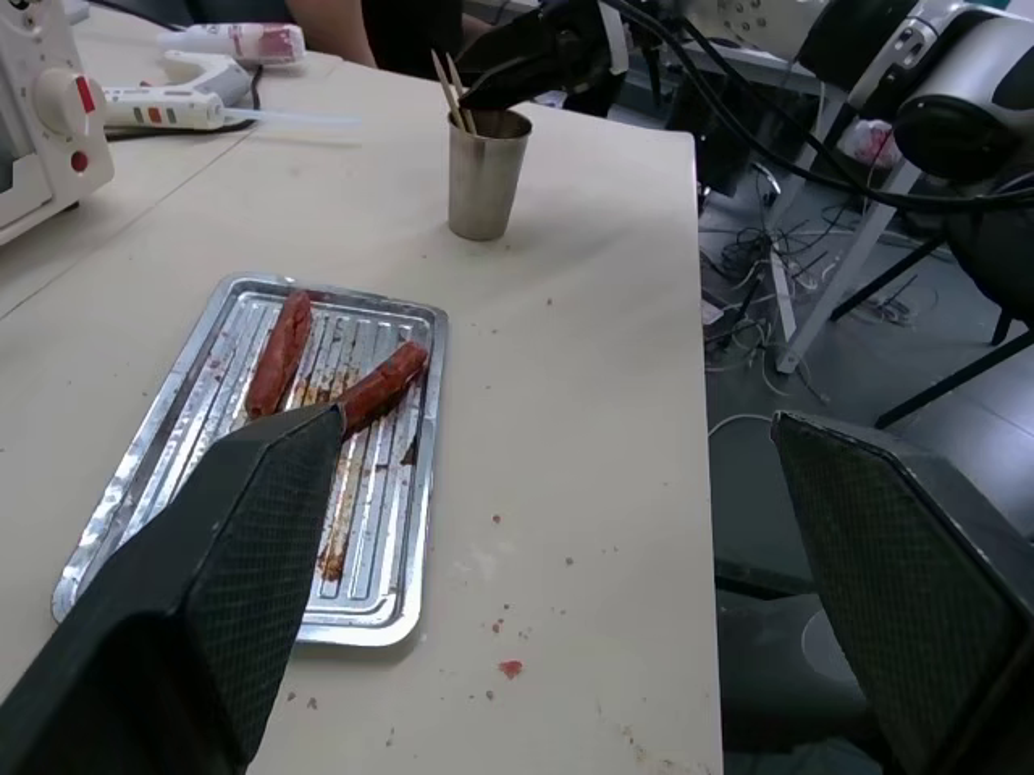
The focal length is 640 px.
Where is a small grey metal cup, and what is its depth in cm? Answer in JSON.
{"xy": [487, 160], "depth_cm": 44.4}
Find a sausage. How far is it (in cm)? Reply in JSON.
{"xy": [378, 391], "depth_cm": 32.9}
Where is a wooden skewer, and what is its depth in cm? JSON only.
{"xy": [458, 81], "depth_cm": 44.1}
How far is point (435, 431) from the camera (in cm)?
33.6
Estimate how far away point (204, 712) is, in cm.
6.1
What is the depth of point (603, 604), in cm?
29.0
